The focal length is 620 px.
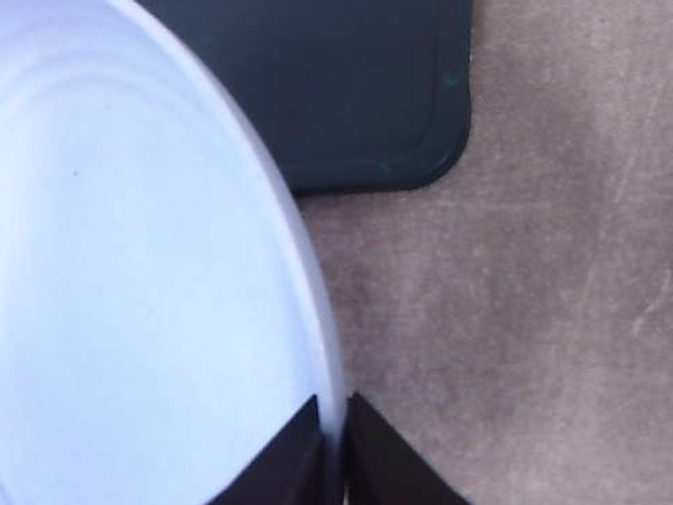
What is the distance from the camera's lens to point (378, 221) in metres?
0.244

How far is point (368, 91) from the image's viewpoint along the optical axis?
0.831 feet

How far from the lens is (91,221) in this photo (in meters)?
0.176

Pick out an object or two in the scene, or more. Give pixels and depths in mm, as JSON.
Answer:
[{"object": "plate", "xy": [91, 293], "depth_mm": 182}]

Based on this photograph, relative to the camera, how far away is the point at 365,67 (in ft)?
0.841

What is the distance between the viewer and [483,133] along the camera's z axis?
0.234 m

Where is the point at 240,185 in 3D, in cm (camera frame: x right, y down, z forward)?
(-2.0, -1.4, 13.2)

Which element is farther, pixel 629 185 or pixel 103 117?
pixel 629 185

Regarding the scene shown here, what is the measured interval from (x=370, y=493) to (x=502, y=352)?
0.140 m

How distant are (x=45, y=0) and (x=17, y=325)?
0.351 feet

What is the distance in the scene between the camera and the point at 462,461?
212mm

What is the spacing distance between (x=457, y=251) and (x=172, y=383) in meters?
0.115

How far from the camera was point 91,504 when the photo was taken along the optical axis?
192 mm

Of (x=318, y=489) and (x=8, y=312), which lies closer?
(x=318, y=489)

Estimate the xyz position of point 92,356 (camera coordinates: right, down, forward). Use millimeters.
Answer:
(-73, 31, 186)

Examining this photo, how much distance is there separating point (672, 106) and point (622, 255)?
0.173 feet

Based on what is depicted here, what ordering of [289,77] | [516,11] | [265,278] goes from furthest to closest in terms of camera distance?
[289,77] > [516,11] > [265,278]

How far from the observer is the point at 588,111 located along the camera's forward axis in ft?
0.721
